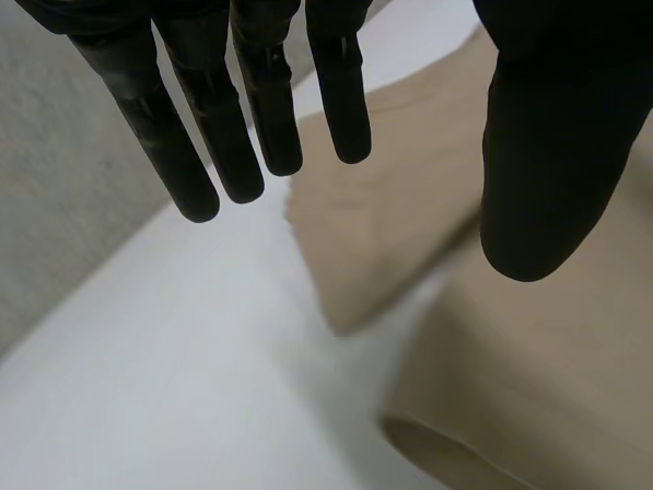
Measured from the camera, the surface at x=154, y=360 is 38 centimetres away.
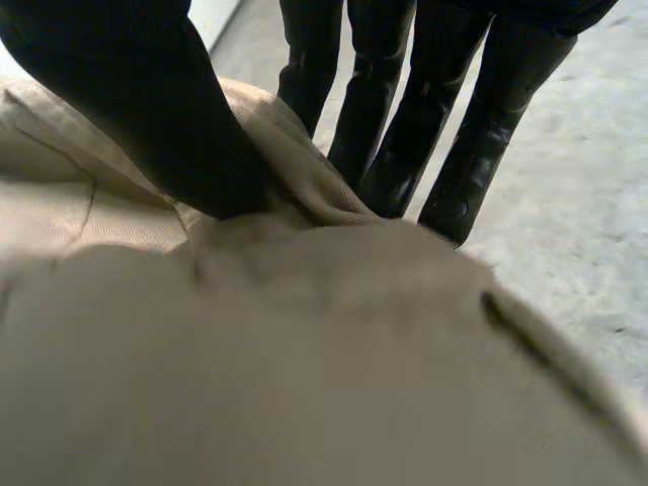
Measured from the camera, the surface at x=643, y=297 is 47 centimetres away.
